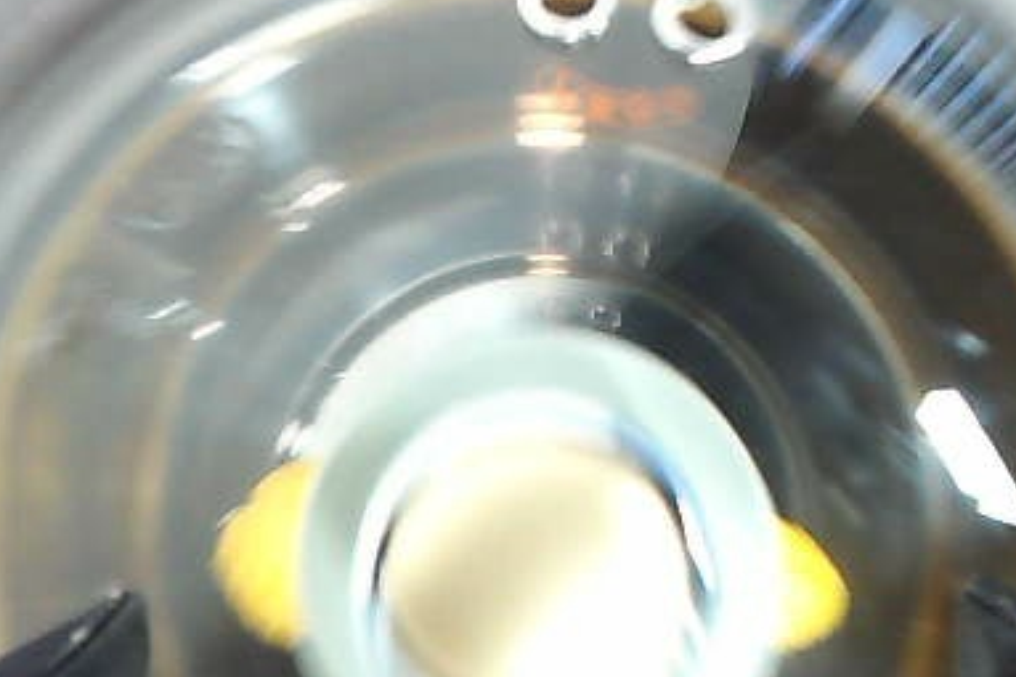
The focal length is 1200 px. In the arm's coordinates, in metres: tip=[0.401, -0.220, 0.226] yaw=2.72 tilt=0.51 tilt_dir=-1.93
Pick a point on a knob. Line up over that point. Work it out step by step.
Knob: pixel (539, 598)
Spot straight below the gripper: (561, 619)
Offset right in the image ≈ -0.003 m
Offset up in the image ≈ 0.003 m
Image right, in the arm's axes = (cos(yaw), sin(yaw)) = (cos(2.72), sin(2.72)) = (-0.912, 0.409)
Image up, in the arm's axes = (-sin(yaw), cos(yaw)) = (-0.409, -0.912)
Move = offset right · image right + offset up · image up = -0.003 · (-0.912, 0.409) + 0.003 · (-0.409, -0.912) = (0.002, -0.004) m
New position = tip + move = (0.401, -0.220) + (0.002, -0.004) = (0.403, -0.224) m
Length of the move = √(0.002² + (-0.004)²) = 0.004 m
Lined up before the move (within 0.02 m)? 0.004 < 0.02, so yes
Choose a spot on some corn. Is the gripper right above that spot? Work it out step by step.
Corn: pixel (258, 553)
Spot straight below the gripper: (561, 619)
Offset right in the image ≈ -0.069 m
Offset up in the image ≈ 0.011 m
Image right, in the arm's axes = (cos(yaw), sin(yaw)) = (cos(2.72), sin(2.72)) = (-0.912, 0.409)
Image up, in the arm's axes = (-sin(yaw), cos(yaw)) = (-0.409, -0.912)
Move = offset right · image right + offset up · image up = -0.069 · (-0.912, 0.409) + 0.011 · (-0.409, -0.912) = (0.058, -0.038) m
New position = tip + move = (0.401, -0.220) + (0.058, -0.038) = (0.459, -0.258) m
Length of the move = √(0.058² + (-0.038)²) = 0.069 m
Lined up (within 0.02 m)? 0.069 ≥ 0.02, so no
